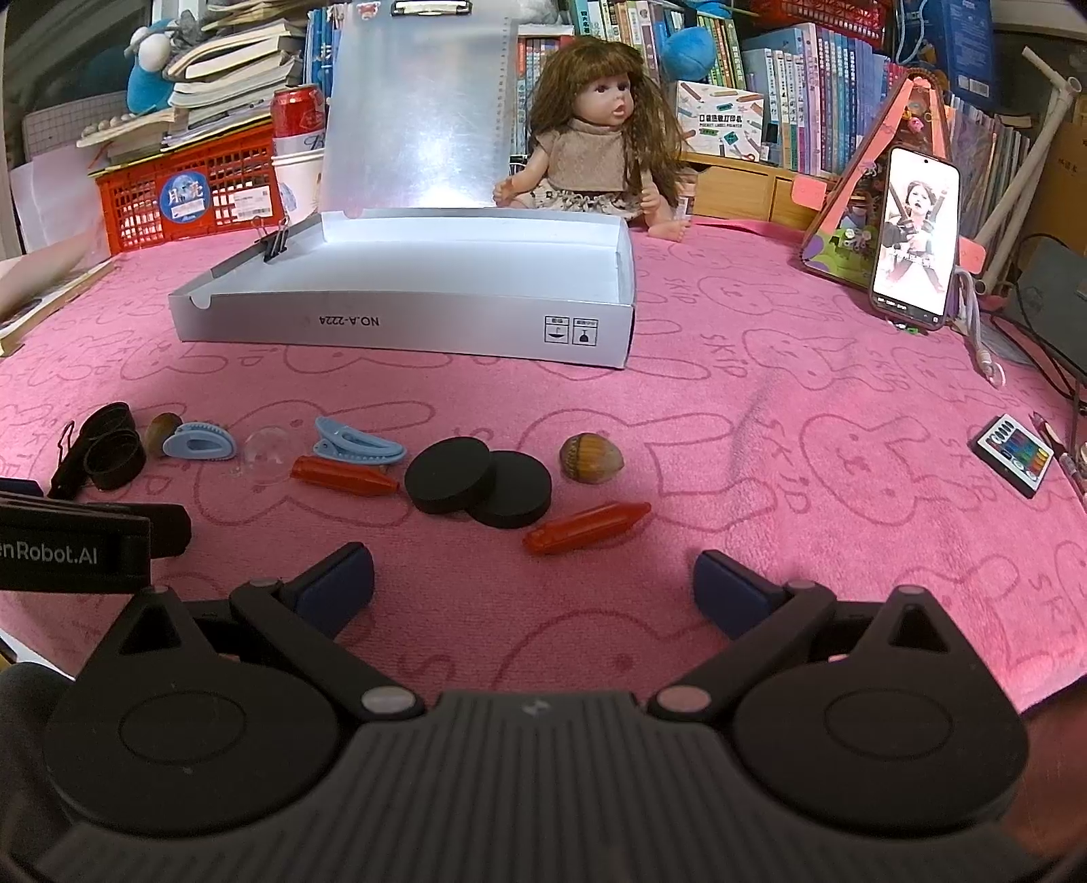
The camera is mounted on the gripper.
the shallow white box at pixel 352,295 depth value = 25 cm
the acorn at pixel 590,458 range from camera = 18 cm
